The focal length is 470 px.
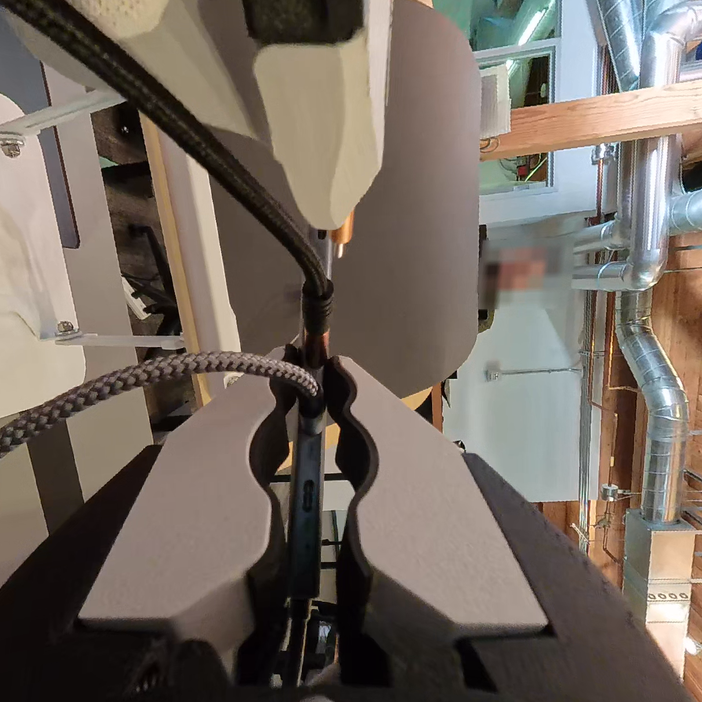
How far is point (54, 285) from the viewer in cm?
37.8

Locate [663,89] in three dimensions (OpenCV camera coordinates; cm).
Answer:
(143.7, -117.3, 247.4)

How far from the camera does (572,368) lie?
14.993 ft

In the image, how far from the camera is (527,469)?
4.700 meters

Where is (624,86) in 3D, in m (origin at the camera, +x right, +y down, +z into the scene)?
(1.667, -1.579, 3.265)

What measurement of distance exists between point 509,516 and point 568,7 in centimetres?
450.4

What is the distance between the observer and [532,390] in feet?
15.130

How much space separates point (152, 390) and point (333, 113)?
213.6 centimetres

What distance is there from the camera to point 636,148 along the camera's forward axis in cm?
276.5

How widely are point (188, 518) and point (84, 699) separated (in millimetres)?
29

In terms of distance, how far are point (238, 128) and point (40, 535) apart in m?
0.367

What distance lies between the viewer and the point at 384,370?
1.275 ft

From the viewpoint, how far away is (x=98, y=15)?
0.061 m

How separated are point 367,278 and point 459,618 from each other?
0.316 metres

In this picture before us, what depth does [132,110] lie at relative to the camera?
1.922 meters

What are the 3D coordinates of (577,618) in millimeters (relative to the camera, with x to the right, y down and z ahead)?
(31, 38, 63)

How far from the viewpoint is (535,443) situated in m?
4.666
